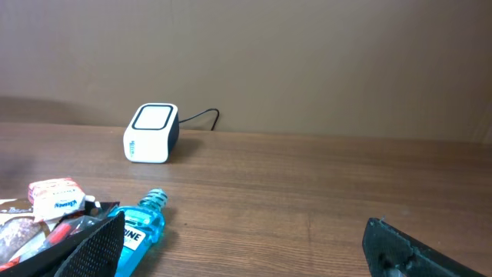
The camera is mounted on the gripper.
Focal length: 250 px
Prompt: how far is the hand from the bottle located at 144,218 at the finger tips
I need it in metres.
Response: ~0.250 m

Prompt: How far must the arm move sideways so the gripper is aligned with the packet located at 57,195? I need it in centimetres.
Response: left: 24.5 cm

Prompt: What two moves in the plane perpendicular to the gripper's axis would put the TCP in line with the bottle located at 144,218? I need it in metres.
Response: left: 0.123 m, down: 0.145 m

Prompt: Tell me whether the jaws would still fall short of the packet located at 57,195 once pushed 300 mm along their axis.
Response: nope

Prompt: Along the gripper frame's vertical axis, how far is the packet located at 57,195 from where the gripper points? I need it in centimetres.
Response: down: 13.2 cm

